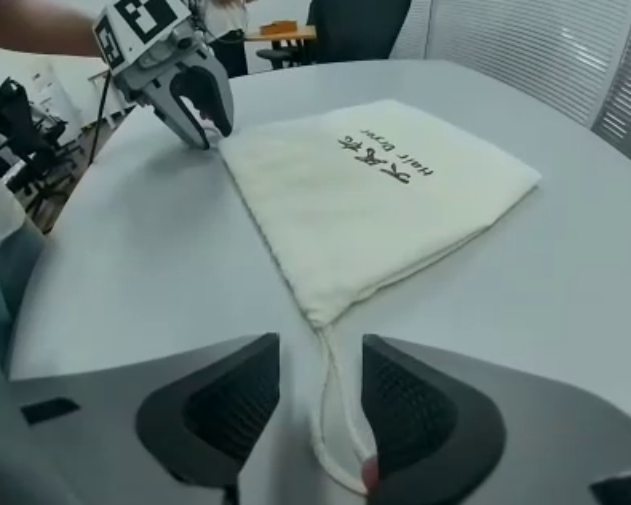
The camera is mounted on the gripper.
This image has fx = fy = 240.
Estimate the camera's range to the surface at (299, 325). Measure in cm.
14.8 cm from the camera.
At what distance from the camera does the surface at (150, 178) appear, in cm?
It's roughly 25.6 cm from the lens.
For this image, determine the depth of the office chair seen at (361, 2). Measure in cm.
I'd estimate 58.7 cm.
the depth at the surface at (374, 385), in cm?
Estimated at 10.4 cm.
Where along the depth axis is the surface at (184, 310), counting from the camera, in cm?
Close to 15.6 cm.
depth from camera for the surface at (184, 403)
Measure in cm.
The depth is 4.9 cm.
